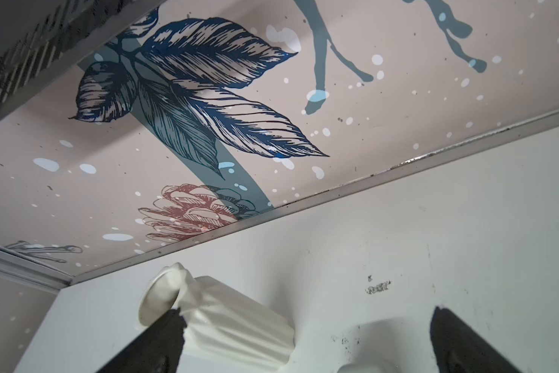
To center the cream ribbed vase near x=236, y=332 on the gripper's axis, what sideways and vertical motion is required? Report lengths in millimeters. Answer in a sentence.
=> Move 68 millimetres to the left and 137 millimetres down.
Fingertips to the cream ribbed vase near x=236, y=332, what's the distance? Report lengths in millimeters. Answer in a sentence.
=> I estimate 176 millimetres.
